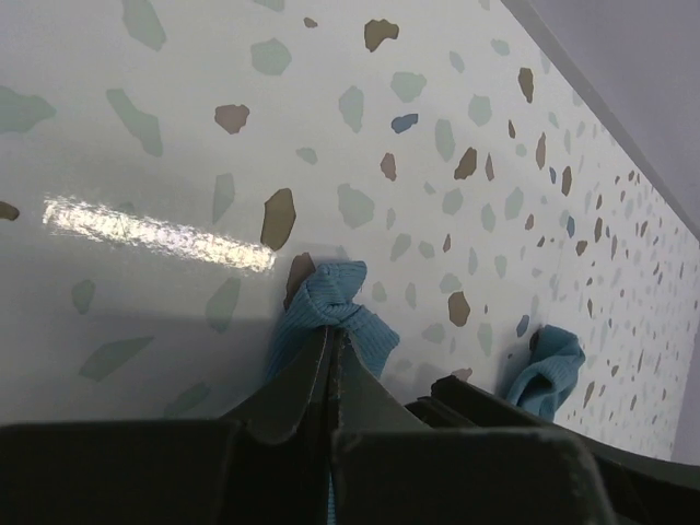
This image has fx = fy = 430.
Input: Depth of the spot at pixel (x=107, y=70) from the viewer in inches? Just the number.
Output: 4.1
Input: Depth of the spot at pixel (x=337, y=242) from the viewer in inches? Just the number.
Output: 6.2
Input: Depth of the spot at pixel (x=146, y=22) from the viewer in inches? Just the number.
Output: 4.2
